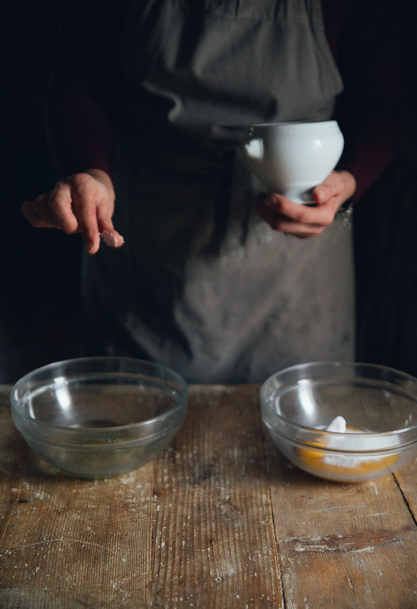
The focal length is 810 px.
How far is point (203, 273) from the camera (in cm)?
120.5
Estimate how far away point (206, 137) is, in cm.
112.1
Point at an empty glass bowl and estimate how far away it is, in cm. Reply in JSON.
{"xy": [99, 413], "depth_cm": 103.7}
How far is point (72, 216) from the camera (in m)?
0.959
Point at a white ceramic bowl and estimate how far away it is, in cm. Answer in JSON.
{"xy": [292, 156], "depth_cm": 95.2}
